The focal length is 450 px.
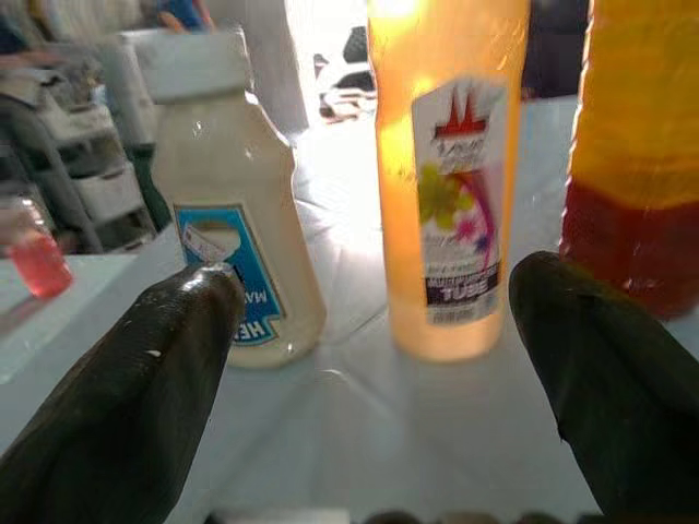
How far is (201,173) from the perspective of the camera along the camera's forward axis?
0.527 feet

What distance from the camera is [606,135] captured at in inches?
7.17

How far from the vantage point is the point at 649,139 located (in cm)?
16.9

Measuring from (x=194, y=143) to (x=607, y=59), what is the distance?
0.162m

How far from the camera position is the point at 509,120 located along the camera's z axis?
0.148m

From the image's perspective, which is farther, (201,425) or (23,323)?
(23,323)

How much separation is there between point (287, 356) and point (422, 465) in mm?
77

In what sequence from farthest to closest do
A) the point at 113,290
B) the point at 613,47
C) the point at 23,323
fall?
1. the point at 23,323
2. the point at 113,290
3. the point at 613,47

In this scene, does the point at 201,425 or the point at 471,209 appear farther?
the point at 471,209

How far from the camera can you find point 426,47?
0.136 meters

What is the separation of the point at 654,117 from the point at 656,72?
0.052 ft

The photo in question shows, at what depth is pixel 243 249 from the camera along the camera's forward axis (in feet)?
0.581

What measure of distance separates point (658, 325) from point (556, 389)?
0.022m

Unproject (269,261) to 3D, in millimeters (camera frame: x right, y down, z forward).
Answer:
(-33, 0, 181)

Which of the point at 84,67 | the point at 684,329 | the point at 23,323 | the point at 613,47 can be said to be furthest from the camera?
the point at 84,67

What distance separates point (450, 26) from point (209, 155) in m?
0.091

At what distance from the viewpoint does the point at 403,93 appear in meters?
0.147

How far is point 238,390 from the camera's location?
0.642 ft

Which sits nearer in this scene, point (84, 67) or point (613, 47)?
point (613, 47)

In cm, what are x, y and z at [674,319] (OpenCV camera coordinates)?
(15.1, 2.8, 20.4)

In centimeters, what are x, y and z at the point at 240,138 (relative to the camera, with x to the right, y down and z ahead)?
(-4.0, -4.4, 16.1)

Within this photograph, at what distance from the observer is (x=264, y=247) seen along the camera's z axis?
0.583ft

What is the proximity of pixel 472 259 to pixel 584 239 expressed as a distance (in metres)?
0.077
